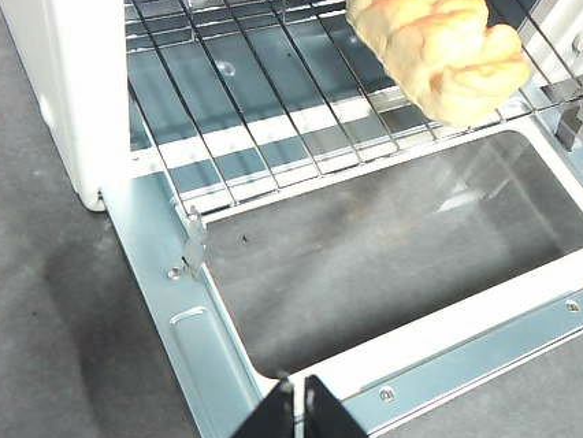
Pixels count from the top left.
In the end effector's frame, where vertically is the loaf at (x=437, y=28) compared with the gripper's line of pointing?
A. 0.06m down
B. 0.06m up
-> B.
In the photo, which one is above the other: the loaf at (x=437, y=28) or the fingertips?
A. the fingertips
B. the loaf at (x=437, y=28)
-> B.
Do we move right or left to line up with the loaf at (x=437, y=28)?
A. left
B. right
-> B.
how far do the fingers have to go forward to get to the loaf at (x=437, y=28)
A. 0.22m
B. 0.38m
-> A.
